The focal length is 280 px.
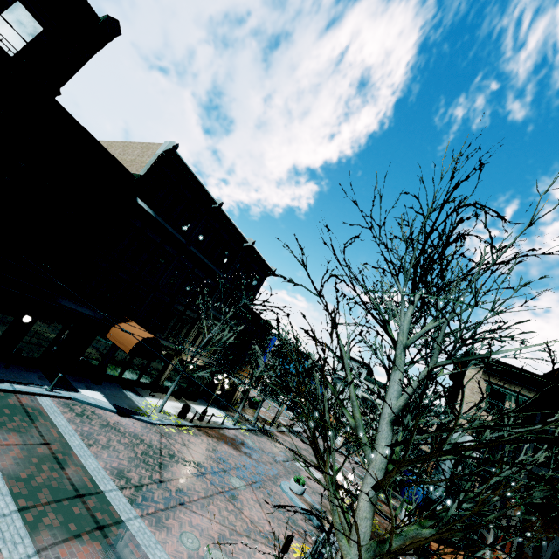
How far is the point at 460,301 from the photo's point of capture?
11.0 feet

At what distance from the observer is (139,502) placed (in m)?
9.57

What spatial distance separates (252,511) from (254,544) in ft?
7.45

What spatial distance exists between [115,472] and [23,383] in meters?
6.44

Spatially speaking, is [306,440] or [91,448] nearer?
[91,448]

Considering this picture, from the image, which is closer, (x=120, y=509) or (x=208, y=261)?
(x=120, y=509)

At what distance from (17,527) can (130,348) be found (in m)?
8.32

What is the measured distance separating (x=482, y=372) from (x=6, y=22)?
32.2 m

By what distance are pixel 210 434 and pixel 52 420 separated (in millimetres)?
10460

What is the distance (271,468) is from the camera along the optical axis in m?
19.4

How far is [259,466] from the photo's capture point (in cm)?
1858

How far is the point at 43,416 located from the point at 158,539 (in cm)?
695

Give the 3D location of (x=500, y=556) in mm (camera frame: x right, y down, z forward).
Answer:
(7854, 9837, 9914)

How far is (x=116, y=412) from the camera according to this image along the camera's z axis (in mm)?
14930

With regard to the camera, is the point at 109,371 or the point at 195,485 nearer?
the point at 195,485

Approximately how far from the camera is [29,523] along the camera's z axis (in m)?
6.89

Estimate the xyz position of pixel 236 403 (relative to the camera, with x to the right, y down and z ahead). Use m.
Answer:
(-4.81, 13.84, 31.08)

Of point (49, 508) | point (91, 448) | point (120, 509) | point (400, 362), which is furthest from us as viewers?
point (91, 448)

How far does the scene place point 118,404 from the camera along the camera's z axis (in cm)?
1577

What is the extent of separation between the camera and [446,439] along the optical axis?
2.96 metres

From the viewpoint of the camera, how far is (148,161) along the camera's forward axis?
17.0 m

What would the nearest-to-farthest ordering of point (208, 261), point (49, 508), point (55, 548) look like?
1. point (55, 548)
2. point (49, 508)
3. point (208, 261)

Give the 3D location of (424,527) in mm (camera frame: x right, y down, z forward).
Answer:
(1741, 2964, 3346)
